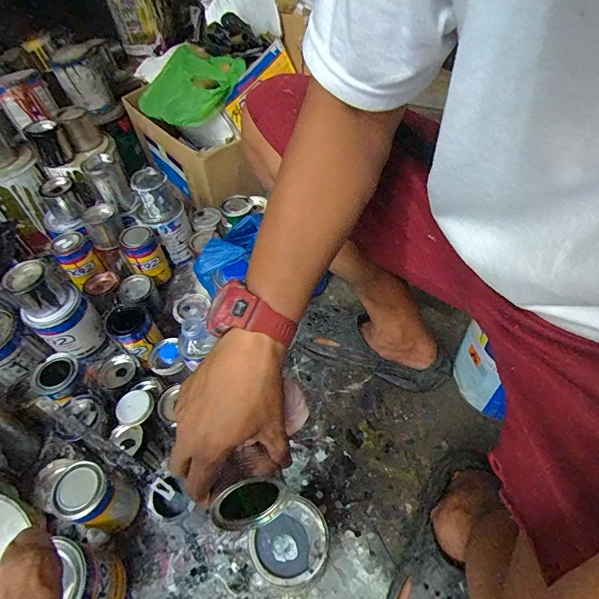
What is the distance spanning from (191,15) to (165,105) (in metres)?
0.619

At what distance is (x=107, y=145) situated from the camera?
92.1 cm

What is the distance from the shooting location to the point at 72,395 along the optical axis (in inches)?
25.18

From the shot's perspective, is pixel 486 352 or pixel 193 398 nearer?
pixel 193 398

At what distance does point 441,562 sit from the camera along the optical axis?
481mm

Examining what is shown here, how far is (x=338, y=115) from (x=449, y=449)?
552 mm

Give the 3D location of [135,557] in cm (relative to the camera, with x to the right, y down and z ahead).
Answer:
(-23.9, 37.7, 58.8)

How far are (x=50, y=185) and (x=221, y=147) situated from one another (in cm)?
36.6

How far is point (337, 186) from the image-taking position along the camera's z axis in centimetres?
34.1

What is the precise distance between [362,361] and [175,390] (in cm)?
32.1

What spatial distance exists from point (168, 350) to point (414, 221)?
495 mm

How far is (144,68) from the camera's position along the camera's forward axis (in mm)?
1072

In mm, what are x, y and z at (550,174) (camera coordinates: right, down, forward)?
(149, -75, 240)

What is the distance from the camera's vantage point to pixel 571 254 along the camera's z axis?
0.835ft

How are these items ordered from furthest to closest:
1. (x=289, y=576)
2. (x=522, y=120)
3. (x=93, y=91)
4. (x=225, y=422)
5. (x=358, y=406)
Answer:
(x=93, y=91)
(x=358, y=406)
(x=289, y=576)
(x=225, y=422)
(x=522, y=120)

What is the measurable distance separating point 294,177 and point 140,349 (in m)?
0.501

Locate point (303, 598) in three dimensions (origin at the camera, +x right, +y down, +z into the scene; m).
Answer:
(0.005, 0.404, 0.546)

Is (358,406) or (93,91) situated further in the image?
(93,91)

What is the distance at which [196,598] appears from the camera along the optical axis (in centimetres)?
55.3

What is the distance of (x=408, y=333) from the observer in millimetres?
655

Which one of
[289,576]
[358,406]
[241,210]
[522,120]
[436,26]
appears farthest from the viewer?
[241,210]

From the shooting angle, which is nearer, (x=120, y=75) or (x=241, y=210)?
(x=241, y=210)

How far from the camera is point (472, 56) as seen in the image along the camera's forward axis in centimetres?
24.2
